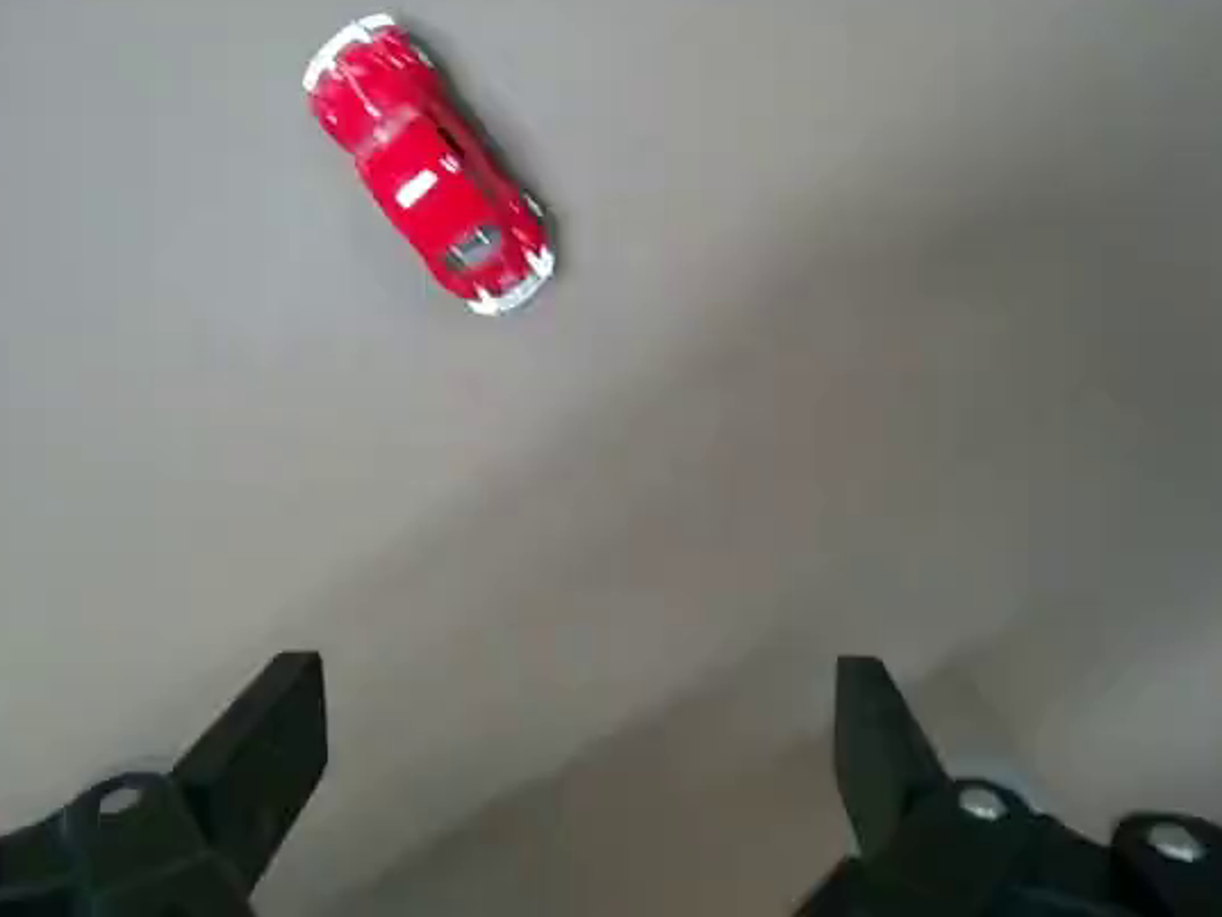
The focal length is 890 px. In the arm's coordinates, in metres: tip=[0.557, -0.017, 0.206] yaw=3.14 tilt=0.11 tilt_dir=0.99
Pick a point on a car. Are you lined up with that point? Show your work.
Car: pixel (426, 167)
Where the gripper would land: (651, 397)
Offset right in the image ≈ -0.077 m
Offset up in the image ≈ 0.091 m
Image right, in the arm's axes = (cos(yaw), sin(yaw)) = (cos(3.14), sin(3.14)) = (-1.000, 0.002)
Image up, in the arm's axes = (-sin(yaw), cos(yaw)) = (-0.002, -1.000)
Move = offset right × image right + offset up × image up = -0.077 × (-1.000, 0.002) + 0.091 × (-0.002, -1.000) = (0.077, -0.091) m
Goal = tip + move = (0.557, -0.017) + (0.077, -0.091) = (0.634, -0.108) m
Length of the move = √(0.077² + (-0.091)²) = 0.119 m
Lined up (within 0.02 m)? 0.119 ≥ 0.02, so no
